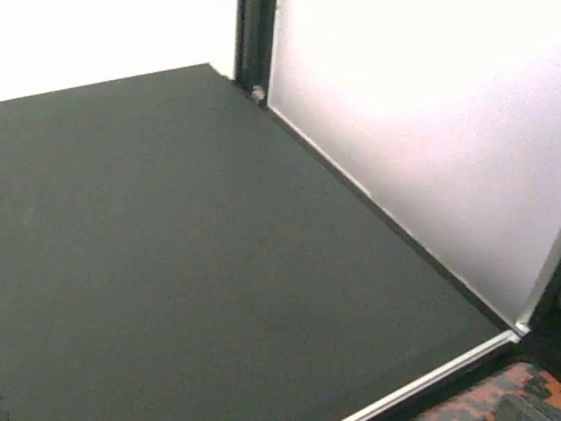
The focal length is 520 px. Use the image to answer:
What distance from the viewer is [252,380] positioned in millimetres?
263

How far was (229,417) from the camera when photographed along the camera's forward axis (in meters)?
0.245

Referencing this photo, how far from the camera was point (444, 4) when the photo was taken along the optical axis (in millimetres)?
339

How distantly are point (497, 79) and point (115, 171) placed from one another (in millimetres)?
267

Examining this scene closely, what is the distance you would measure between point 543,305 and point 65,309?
246 mm

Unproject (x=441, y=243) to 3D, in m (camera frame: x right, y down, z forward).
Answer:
(0.117, 0.024, 0.391)

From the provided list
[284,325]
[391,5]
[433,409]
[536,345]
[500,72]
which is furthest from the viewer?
[391,5]

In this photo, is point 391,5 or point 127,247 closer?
point 127,247

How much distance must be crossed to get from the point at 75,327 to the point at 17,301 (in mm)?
41

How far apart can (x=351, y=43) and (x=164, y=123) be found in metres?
0.169

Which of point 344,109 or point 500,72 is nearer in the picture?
point 500,72

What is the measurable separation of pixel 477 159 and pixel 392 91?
0.289 ft

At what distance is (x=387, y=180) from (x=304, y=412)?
0.742ft

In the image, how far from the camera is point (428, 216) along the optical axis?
0.398m

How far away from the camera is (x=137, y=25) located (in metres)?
0.490

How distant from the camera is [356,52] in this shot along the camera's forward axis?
0.425 m

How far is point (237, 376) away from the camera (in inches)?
10.37

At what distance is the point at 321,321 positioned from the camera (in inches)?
11.76

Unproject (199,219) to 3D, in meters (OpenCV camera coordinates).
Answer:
(-0.056, 0.006, 0.359)

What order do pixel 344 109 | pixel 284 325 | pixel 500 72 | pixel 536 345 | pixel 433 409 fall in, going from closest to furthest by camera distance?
pixel 433 409 → pixel 536 345 → pixel 284 325 → pixel 500 72 → pixel 344 109

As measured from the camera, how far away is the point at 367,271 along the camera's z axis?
1.100 feet

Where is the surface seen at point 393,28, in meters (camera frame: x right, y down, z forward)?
(0.079, -0.127, 0.384)
